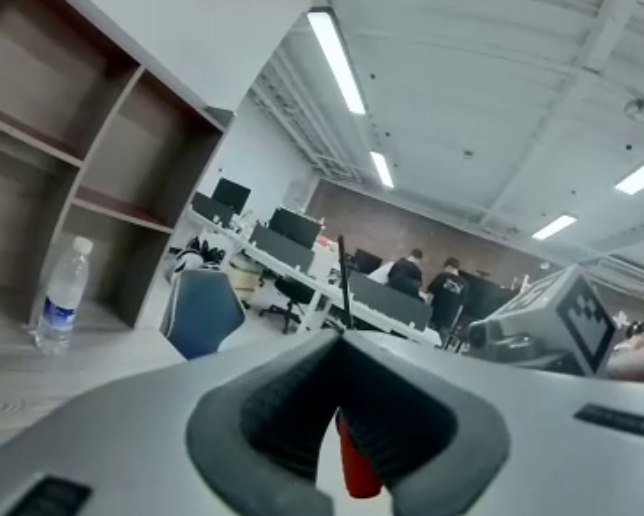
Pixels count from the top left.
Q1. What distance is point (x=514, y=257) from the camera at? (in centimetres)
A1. 394.6 centimetres.

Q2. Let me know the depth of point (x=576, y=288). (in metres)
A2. 0.145 metres.

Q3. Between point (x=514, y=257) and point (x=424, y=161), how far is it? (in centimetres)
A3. 232.9 centimetres.

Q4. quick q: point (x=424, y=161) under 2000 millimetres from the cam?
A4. No.

